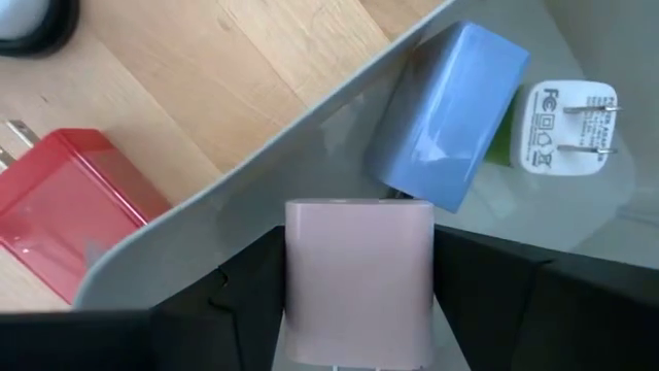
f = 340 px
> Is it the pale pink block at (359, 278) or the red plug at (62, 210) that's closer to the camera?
pale pink block
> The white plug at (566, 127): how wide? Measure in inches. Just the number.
1.2
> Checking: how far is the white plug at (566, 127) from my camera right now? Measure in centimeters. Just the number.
10.5
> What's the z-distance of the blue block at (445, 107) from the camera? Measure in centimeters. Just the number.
10.4
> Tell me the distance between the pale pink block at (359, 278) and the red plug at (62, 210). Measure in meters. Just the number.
0.111
